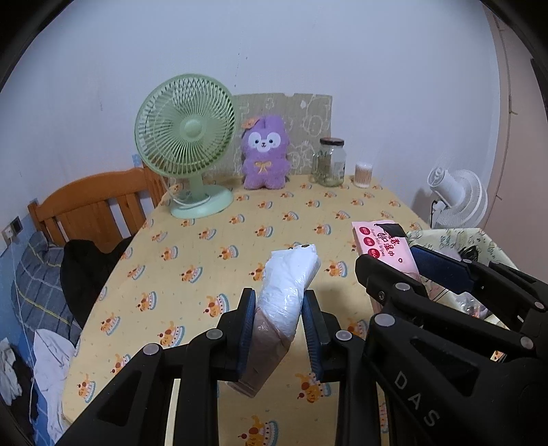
Prompt: Find the depth of the spot at pixel (218, 305). Use millimetres. Number only.
Response: 275

Prompt: What's the depth to the spot at pixel (178, 222)? Use millimetres. Number only.
Response: 464

Prompt: When you look at this picture and think about how far things are from the camera, which would you say is nearer, the spot at pixel (127, 338) or the spot at pixel (189, 90)?
Response: spot at pixel (127, 338)

Prompt: depth from camera for the desk at (212, 247)
Use millimetres. Number only.
Response: 381

